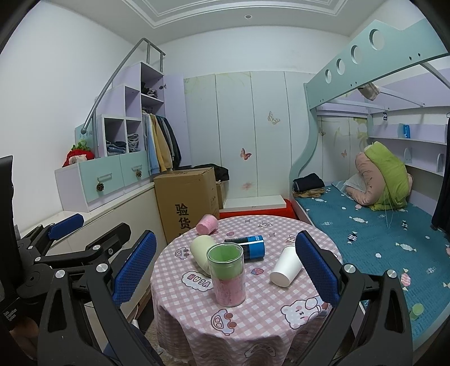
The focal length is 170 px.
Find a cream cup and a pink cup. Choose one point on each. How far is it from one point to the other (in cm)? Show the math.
Cream cup: pixel (200, 250), depth: about 42.7 cm
Pink cup: pixel (206, 224), depth: about 61.5 cm
Difference in the image plane: about 2.5 cm
Depth difference = 61.5 - 42.7 = 18.8 cm
Straight-line distance = sqrt(difference in the image plane^2 + depth difference^2) = sqrt(2.5^2 + 18.8^2) = 19.0 cm
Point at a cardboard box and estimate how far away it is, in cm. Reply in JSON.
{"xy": [188, 200], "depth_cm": 130.1}
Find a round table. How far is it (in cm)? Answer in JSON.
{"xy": [253, 323], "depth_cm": 24.8}
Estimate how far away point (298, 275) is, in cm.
35.7
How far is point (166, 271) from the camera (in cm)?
43.0
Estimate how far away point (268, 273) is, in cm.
39.2
